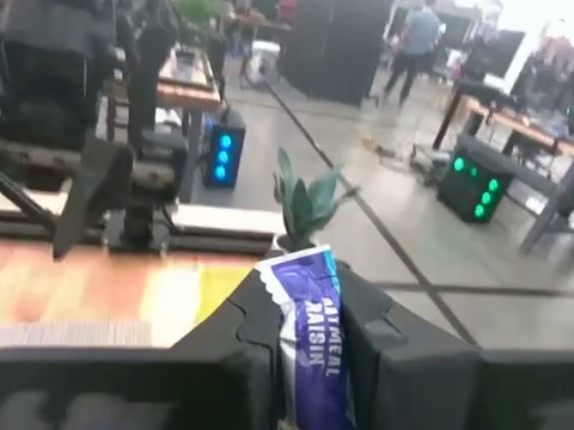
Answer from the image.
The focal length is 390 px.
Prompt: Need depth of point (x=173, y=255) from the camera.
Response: 0.75 meters.

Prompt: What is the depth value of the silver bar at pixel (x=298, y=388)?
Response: 0.07 meters.

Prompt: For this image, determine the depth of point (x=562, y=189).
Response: 3.00 meters.

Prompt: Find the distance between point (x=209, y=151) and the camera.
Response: 2.79 meters.

